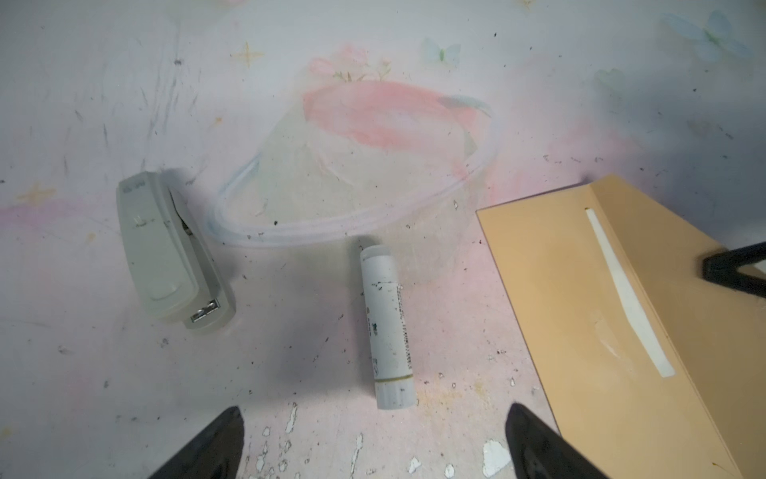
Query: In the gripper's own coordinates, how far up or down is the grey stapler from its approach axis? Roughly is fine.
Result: 2 cm up.
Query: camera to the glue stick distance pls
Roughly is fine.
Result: 17 cm.
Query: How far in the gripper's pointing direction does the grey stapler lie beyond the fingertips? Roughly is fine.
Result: 8 cm.
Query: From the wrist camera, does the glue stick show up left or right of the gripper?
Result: Right.
